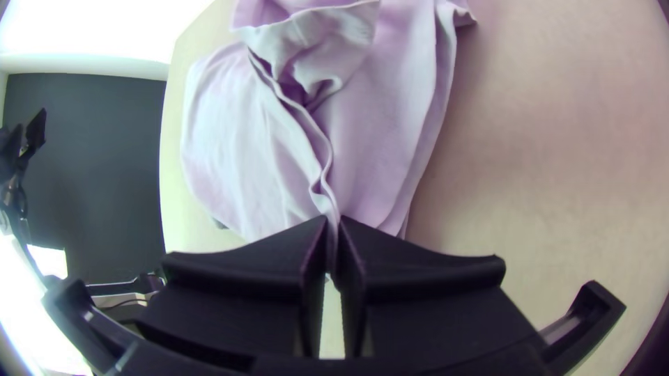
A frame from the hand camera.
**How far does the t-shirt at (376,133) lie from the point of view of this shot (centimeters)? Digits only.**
12

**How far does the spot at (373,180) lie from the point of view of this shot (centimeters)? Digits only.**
12

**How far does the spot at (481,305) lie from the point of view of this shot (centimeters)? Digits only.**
3

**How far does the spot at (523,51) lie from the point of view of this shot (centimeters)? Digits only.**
9

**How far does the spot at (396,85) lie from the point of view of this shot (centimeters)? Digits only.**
12

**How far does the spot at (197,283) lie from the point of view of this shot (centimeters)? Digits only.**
4

